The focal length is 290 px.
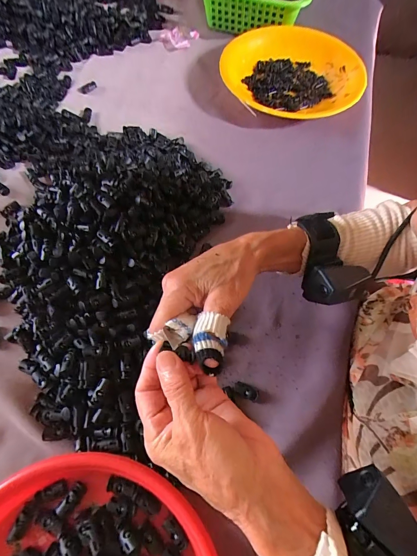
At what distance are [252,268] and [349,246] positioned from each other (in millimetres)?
120

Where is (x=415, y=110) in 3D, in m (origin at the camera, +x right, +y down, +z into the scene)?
(1.128, -0.912, 1.609)

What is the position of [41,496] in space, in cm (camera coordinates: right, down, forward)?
(-15.7, 20.6, 27.8)

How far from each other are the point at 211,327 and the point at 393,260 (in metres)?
0.23

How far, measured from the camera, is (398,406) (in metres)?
0.27

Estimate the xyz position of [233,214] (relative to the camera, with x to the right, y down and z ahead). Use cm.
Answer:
(3.6, -9.1, 42.1)

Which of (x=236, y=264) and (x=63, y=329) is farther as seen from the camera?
(x=63, y=329)

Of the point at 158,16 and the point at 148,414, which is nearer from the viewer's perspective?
the point at 148,414

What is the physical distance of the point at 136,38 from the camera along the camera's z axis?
1.914 feet

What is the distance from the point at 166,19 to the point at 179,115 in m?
0.30

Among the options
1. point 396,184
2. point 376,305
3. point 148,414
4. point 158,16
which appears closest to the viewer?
point 148,414

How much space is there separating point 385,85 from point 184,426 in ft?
6.19

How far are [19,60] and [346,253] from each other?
684mm

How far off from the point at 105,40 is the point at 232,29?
0.26 m

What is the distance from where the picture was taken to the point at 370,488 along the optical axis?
0.623ft

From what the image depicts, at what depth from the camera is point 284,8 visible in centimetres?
54.5

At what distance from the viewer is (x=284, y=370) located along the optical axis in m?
0.34

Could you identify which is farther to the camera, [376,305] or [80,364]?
[376,305]

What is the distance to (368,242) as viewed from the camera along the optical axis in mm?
304

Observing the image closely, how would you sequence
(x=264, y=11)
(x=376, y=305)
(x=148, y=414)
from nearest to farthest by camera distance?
1. (x=148, y=414)
2. (x=376, y=305)
3. (x=264, y=11)

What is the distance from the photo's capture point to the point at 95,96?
0.52 m

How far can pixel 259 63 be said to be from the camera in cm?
55.7

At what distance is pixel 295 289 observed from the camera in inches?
14.87
